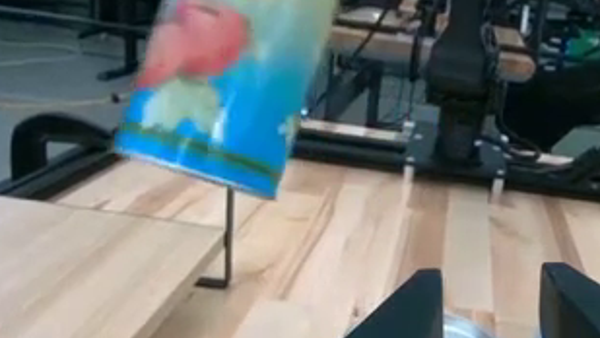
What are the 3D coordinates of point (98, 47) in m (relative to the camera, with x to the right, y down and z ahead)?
(-1.252, -0.774, 4.378)

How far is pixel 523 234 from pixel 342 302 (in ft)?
0.77

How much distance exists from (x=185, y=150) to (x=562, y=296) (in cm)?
17.3

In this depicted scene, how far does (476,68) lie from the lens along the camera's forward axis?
0.68m

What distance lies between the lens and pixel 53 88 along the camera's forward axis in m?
3.48

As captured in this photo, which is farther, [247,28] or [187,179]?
[187,179]

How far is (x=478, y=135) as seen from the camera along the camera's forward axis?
0.74 m

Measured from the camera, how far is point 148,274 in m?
0.41

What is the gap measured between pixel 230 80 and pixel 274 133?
26 millimetres

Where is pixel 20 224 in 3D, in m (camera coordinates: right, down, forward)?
(-0.181, 0.037, 0.462)

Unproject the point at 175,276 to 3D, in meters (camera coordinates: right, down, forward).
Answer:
(-0.073, 0.066, 0.407)

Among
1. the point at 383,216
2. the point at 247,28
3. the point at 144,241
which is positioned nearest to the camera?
the point at 247,28

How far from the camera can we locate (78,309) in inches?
14.44

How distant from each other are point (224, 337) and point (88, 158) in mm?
333

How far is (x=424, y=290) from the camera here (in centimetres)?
9.1

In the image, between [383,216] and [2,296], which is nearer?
[2,296]

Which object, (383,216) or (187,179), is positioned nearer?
(383,216)

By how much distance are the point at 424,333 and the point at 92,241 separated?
39.9cm

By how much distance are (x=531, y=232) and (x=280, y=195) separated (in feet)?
0.85

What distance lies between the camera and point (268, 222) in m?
0.60

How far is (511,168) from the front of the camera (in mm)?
736

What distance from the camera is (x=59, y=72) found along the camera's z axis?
382.2 cm

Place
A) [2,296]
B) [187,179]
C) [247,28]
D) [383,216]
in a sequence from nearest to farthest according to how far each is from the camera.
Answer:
[247,28] → [2,296] → [383,216] → [187,179]
